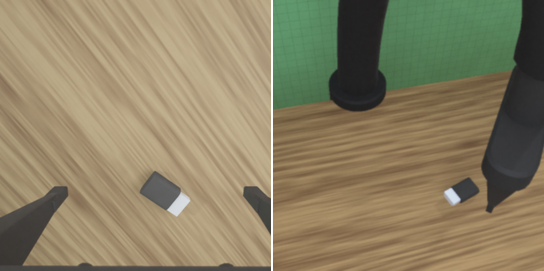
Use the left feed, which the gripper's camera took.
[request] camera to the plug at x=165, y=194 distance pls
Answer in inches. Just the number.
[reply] 7.7
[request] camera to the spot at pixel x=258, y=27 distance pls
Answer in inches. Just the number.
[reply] 6.6
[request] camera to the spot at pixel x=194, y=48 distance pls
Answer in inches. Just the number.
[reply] 7.0
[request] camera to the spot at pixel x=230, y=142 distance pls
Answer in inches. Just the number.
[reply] 7.5
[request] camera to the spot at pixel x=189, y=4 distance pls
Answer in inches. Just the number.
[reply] 6.7
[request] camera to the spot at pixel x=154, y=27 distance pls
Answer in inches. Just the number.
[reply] 7.0
